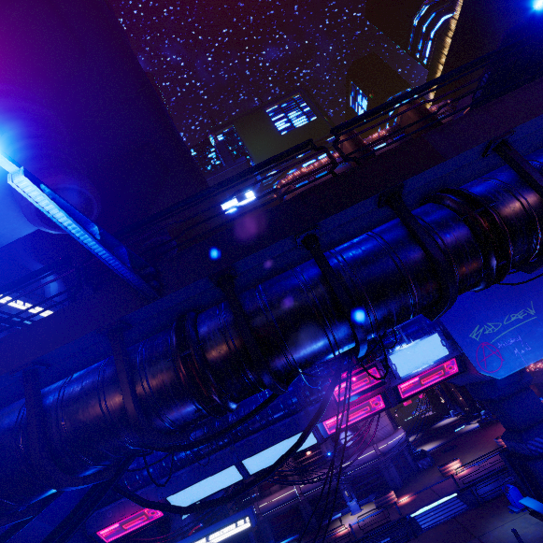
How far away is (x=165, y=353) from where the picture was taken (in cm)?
468

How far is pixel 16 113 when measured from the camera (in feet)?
97.1

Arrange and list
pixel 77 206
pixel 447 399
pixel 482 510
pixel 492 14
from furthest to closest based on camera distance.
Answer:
pixel 492 14 > pixel 447 399 > pixel 77 206 > pixel 482 510

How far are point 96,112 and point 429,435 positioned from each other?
260 ft

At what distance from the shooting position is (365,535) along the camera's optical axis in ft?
80.4

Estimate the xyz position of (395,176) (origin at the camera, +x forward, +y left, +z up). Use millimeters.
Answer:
(4835, -2008, 1528)

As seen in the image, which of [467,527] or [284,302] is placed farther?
[467,527]

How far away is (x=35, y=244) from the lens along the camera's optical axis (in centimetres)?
4847

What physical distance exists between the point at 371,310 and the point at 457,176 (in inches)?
124

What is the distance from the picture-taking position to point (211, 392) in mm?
4462

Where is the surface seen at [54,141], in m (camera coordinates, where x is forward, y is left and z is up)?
(27.72, 19.53, 11.67)

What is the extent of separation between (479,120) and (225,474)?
2042 centimetres

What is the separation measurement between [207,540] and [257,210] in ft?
214

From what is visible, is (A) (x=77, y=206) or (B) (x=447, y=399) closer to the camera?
(A) (x=77, y=206)

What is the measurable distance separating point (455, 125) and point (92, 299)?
671 cm

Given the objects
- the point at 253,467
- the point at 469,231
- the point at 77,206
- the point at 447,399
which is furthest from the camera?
the point at 447,399

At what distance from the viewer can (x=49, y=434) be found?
14.9 feet

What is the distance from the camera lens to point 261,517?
1265 inches

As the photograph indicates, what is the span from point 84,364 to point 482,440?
43.4 meters

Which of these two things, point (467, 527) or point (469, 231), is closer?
point (469, 231)

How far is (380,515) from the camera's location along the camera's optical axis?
1060 inches

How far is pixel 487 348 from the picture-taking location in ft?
56.1

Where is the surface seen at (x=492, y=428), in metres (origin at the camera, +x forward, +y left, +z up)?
(36.34, -27.64, -19.70)
